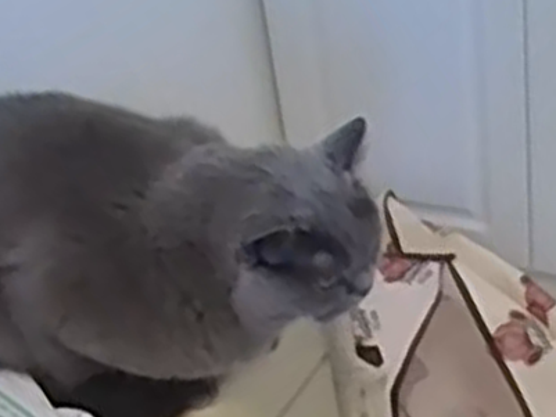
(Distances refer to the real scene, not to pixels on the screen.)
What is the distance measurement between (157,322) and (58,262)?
0.283 feet

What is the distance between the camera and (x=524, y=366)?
3.901 feet

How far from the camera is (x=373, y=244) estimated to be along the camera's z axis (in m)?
0.731

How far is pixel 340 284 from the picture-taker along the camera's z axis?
2.379ft

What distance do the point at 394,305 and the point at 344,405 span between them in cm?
22.0

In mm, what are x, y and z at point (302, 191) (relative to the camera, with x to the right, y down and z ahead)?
(17, -11, 721)

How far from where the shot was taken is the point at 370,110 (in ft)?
5.482

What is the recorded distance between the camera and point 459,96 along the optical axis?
154.8cm

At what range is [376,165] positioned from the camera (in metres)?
1.673

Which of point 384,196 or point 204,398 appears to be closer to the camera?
point 204,398

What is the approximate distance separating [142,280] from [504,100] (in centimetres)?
86.9

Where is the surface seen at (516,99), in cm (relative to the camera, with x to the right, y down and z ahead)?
(33.4, -15.4, 146.9)

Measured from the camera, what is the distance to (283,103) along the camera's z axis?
5.715ft

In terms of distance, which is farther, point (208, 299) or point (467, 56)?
point (467, 56)

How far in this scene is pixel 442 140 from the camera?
1593 millimetres

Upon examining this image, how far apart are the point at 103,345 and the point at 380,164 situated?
955 millimetres

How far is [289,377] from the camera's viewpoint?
3.066 ft

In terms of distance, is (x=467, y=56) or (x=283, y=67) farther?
(x=283, y=67)

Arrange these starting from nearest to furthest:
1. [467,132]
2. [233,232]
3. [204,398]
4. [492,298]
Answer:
[233,232]
[204,398]
[492,298]
[467,132]

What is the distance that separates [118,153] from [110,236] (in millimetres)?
68

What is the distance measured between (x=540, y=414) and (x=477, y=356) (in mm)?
258

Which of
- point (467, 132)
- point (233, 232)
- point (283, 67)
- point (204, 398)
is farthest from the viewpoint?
point (283, 67)

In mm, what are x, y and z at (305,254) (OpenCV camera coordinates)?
(18, 30, 704)
